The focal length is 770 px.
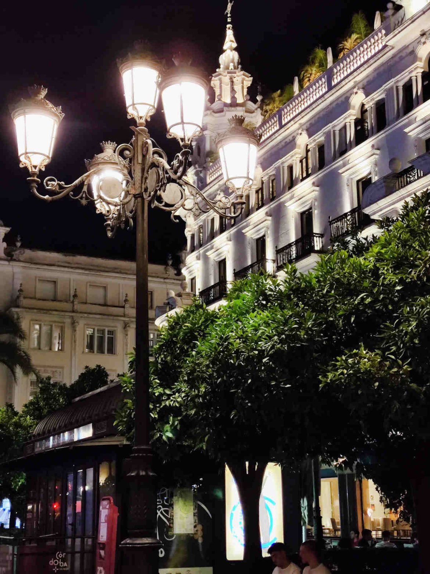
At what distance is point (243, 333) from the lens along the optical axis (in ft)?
39.5

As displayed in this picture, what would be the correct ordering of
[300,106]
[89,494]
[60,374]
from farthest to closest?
[60,374] > [300,106] > [89,494]

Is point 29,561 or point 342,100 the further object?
point 342,100

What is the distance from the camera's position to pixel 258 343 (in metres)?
11.6

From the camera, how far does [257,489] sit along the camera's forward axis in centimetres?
1445

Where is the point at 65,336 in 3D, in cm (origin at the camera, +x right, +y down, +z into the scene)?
(-953, 314, 4903)

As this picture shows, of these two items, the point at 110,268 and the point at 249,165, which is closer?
the point at 249,165

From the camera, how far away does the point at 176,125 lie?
8961 mm

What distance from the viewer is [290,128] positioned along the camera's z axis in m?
32.0

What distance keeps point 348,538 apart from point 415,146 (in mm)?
12850

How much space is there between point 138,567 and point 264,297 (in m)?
6.28

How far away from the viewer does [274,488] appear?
17016 mm

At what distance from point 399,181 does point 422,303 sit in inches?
604

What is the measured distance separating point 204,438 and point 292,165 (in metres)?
21.3

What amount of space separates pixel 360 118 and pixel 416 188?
584 centimetres

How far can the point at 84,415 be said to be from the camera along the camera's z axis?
1812 cm

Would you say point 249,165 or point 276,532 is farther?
point 276,532

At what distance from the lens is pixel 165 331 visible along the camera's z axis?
15.1 metres

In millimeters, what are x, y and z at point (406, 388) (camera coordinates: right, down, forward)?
(2546, 1350, 10188)

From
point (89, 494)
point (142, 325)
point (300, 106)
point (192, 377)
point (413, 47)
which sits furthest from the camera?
point (300, 106)

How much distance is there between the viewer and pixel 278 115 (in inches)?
1294

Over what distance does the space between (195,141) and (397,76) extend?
57.5 ft

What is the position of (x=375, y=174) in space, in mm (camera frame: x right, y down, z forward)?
(5654, -3948, 26969)
